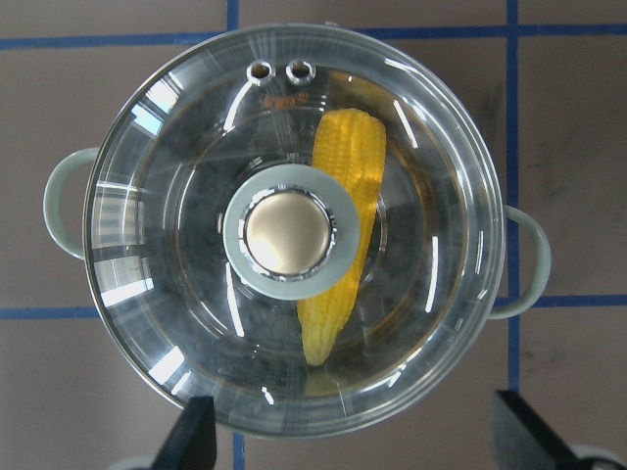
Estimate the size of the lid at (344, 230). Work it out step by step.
Physical size: about 24.1 cm
Opposite edges: (85, 230), (503, 230)
Size in the image = 503 - 85 = 418 px
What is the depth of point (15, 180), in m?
0.397
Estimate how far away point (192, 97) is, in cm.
26.8
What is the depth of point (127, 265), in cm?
27.3
